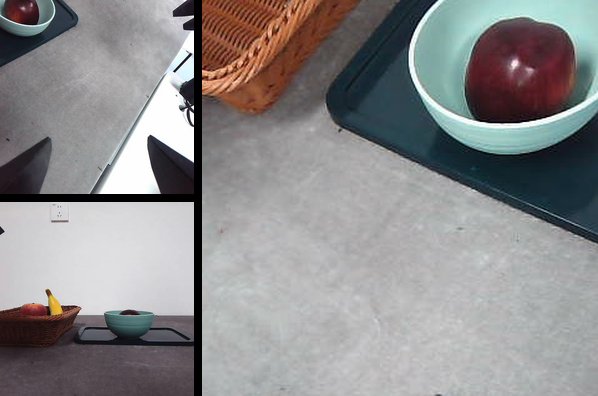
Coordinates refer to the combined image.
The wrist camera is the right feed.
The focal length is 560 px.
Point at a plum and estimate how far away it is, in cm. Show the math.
Position in the image: (520, 69)
Endpoints: (466, 70), (574, 70)
Apparent size = 574 − 466 = 108 px
Physical size ≈ 5.9 cm
Depth = focal length × physical size / apparent size = 560 × 5.9 / 108 = 30.6 cm
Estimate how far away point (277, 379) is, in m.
0.330
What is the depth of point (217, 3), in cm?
48.0
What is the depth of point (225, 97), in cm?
40.3
